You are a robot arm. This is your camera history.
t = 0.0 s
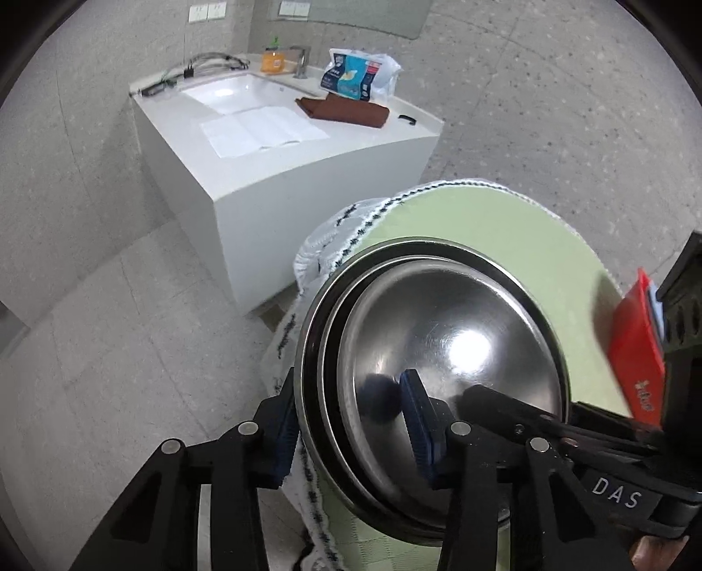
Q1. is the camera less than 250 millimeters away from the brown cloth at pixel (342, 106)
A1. nope

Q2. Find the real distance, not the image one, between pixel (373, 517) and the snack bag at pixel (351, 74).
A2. I'd say 813 millimeters.

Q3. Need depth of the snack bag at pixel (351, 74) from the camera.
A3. That's 524 millimeters.

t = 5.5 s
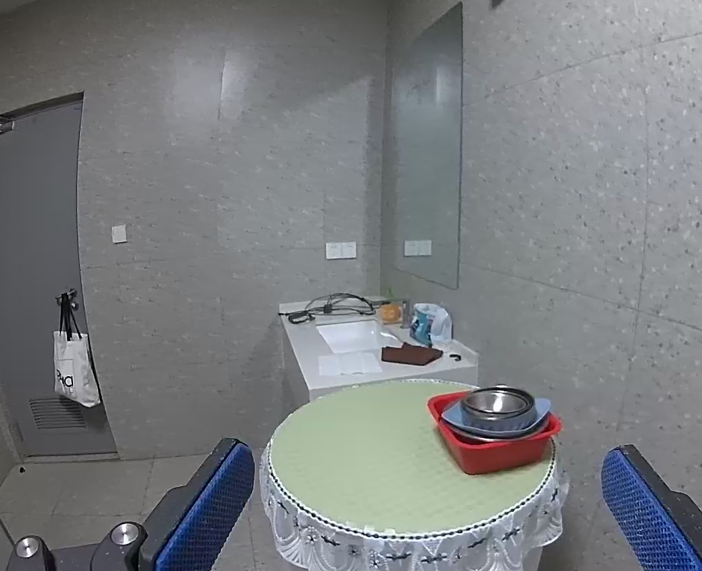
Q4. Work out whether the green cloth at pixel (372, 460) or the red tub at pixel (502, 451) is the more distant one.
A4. I think the green cloth.

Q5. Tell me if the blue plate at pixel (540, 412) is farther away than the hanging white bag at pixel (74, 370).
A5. nope

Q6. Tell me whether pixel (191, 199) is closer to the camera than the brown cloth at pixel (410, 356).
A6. nope

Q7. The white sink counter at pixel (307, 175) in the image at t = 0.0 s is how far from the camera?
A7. Estimated at 392 millimeters.

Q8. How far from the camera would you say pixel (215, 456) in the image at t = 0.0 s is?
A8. Maybe 62 millimeters.

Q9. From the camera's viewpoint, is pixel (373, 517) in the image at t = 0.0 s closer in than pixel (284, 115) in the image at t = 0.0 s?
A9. yep

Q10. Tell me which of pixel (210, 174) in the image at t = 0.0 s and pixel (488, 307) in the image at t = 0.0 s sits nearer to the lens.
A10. That's pixel (488, 307) in the image at t = 0.0 s.

